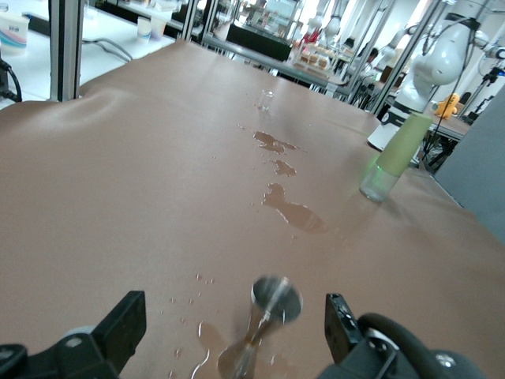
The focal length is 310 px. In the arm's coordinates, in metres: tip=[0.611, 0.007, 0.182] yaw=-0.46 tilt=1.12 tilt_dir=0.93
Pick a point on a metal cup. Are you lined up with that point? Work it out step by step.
Metal cup: pixel (276, 298)
Spot straight below the gripper: below the image
Offset right in the image ≈ 0.055 m
Offset up in the image ≈ 0.073 m
Image right, in the arm's axes = (cos(yaw), sin(yaw)) = (cos(-0.46), sin(-0.46)) = (0.896, -0.444)
Image up, in the arm's axes = (-sin(yaw), cos(yaw)) = (0.444, 0.896)
Move = offset right × image right + offset up × image up = 0.055 × (0.896, -0.444) + 0.073 × (0.444, 0.896) = (0.082, 0.041) m
Goal = tip + move = (0.611, 0.007) + (0.082, 0.041) = (0.693, 0.048) m
Distance to move = √(0.082² + 0.041²) = 0.092 m
Lined up (within 0.02 m)? 0.092 ≥ 0.02, so no
